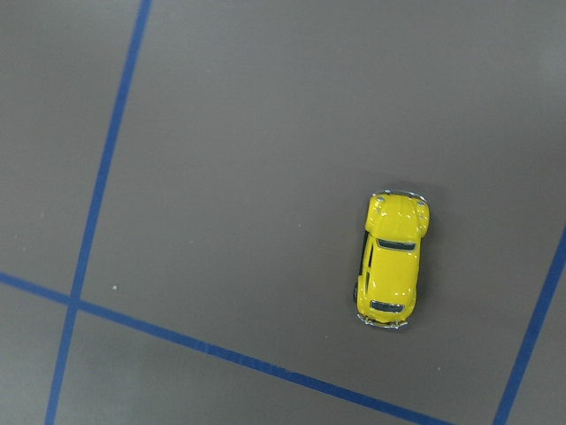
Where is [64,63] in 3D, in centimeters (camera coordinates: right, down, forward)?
(-20.0, -13.8, 37.4)

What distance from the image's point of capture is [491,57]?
1.080ft

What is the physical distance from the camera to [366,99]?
34.4 cm

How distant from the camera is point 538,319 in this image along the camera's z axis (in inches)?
13.51

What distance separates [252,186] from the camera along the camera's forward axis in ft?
1.191

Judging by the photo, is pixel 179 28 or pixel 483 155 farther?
pixel 179 28

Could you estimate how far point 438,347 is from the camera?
355 millimetres

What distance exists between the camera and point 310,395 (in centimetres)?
37.4

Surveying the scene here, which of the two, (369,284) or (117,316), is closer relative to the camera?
(369,284)

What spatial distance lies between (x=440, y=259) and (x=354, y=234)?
0.249ft

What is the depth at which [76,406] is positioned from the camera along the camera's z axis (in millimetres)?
405

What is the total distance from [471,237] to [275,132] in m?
0.188

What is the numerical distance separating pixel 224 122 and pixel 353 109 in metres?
0.112

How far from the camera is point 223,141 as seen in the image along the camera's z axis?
36.3 cm

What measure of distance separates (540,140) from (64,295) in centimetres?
44.7

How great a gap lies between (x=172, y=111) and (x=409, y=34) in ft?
0.695

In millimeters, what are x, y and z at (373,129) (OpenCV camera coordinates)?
(76, -71, 346)

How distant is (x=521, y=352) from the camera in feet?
1.139

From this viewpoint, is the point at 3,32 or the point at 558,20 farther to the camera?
the point at 3,32

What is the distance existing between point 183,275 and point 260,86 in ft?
0.603

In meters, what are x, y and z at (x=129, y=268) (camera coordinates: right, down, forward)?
(-0.144, 0.051, 0.385)
